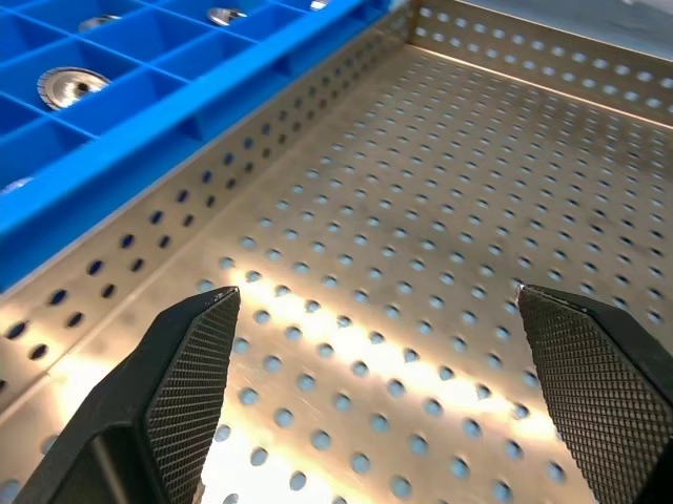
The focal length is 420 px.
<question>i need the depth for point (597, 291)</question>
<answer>Roughly 22.1 cm from the viewpoint.</answer>
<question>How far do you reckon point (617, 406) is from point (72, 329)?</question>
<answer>I get 18.3 cm.</answer>
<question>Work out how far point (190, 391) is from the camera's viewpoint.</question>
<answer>Maybe 7.0 cm.</answer>
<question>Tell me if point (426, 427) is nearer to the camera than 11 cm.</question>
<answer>No.</answer>
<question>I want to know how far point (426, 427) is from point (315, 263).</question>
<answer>approx 9.5 cm</answer>
